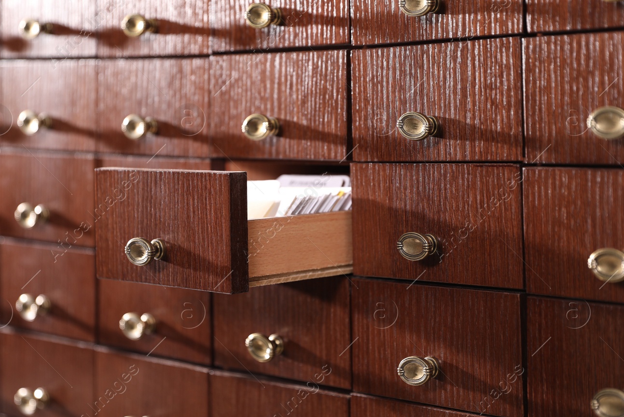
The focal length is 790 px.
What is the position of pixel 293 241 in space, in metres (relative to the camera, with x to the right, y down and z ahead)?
(-0.03, 0.05, 1.11)

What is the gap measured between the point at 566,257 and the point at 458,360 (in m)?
0.22

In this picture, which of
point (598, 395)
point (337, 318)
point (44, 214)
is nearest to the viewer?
point (598, 395)

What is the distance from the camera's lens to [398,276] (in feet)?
3.85

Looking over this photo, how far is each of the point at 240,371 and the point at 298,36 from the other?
1.84 ft

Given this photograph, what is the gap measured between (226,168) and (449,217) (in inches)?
16.1

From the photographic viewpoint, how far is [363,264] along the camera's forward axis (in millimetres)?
1204

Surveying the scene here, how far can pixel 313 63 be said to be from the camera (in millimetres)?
1220

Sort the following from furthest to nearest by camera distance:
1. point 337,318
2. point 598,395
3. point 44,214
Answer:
point 44,214, point 337,318, point 598,395

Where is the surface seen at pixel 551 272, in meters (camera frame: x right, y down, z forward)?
(0.32, 0.09, 1.07)

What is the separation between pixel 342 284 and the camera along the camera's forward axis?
123 cm

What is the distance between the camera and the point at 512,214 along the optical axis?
3.57ft

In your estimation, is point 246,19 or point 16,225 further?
point 16,225

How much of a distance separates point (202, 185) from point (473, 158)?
0.38 metres

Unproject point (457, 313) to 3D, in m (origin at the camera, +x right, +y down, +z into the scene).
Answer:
(0.21, 0.15, 1.13)

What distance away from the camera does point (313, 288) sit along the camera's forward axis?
1.25 m

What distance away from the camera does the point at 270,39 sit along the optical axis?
1252 millimetres

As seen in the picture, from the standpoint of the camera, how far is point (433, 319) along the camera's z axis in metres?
1.15

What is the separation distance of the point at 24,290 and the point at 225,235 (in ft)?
2.32

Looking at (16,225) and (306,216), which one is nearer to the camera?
(306,216)

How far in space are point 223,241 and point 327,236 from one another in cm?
21

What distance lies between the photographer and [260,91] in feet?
4.15

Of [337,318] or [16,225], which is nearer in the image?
[337,318]
